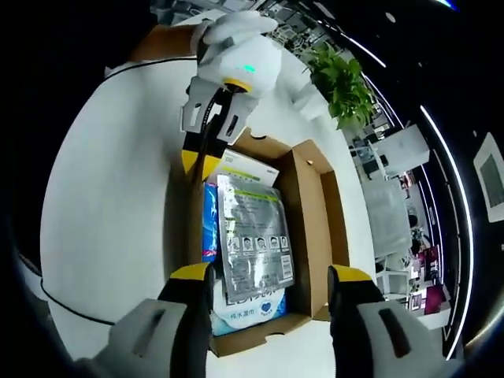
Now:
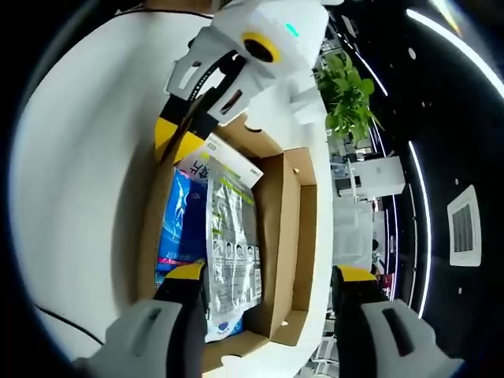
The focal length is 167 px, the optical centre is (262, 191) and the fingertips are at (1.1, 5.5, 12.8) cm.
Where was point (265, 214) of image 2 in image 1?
[290, 206]
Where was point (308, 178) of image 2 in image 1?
[323, 166]
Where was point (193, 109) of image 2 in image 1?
[206, 135]
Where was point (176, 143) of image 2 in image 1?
[200, 165]
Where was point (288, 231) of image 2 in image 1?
[313, 217]
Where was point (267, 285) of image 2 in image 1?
[300, 268]
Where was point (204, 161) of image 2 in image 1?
[226, 172]
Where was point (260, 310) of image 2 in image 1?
[297, 291]
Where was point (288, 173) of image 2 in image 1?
[302, 166]
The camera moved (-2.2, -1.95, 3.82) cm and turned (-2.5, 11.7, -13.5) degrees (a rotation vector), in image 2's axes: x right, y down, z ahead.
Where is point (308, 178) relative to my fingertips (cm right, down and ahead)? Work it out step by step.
In image 1: (323, 166)
Lens distortion: too large to triangulate
Depth ~ 35.6 cm
Right of the camera ~ 10.0 cm
Down from the camera ~ -3.0 cm
Offset = (right, down, depth) - fingertips = (10.0, -3.0, 35.6) - (1.1, 5.5, 12.8) = (8.9, -8.5, 22.8) cm
Between the fingers? no
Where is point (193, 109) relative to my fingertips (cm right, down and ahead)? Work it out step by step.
In image 1: (206, 135)
Lens distortion: too large to triangulate
Depth ~ 13.4 cm
Right of the camera ~ -6.6 cm
Down from the camera ~ -7.8 cm
Offset = (right, down, depth) - fingertips = (-6.6, -7.8, 13.4) - (1.1, 5.5, 12.8) = (-7.7, -13.3, 0.6) cm
Between the fingers? no
